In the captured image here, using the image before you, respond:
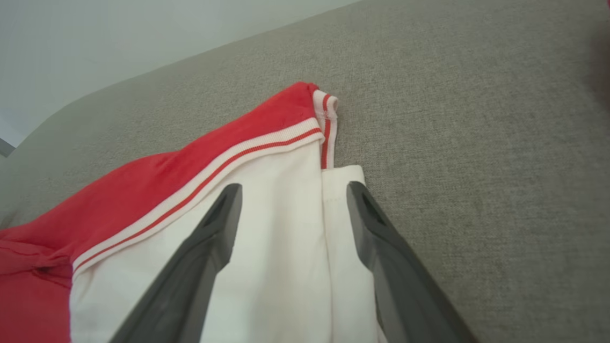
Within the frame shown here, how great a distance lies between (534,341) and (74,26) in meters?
0.691

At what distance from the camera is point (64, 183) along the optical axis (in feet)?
0.727

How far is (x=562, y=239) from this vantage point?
0.092 meters

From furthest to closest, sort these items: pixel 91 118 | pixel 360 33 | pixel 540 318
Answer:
pixel 91 118 → pixel 360 33 → pixel 540 318

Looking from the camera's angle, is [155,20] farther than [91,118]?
Yes

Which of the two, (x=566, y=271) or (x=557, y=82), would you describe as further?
(x=557, y=82)

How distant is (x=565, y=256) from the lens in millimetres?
89

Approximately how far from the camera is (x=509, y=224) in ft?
0.327

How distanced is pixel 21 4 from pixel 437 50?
68.9cm

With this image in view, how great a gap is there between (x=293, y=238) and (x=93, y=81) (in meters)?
0.645

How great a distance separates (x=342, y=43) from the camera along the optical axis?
201 mm

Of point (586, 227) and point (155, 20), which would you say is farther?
point (155, 20)

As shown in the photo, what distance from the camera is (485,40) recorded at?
154 millimetres

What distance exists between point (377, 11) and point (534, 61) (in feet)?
0.392

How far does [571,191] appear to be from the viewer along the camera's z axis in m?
0.098

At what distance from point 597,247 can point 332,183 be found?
0.327ft

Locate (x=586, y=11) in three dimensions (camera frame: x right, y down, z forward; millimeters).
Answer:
(173, -98, 150)

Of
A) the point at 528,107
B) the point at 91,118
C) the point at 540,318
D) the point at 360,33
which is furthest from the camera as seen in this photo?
the point at 91,118

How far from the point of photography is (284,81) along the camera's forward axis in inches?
7.70

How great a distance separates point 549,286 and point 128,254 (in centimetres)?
19.8

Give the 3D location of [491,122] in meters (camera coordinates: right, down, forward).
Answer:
(0.088, -0.023, 0.123)

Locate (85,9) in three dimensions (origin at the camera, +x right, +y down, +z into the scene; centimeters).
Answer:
(-37.8, -27.9, 42.6)

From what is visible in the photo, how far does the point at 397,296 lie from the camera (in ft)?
0.216
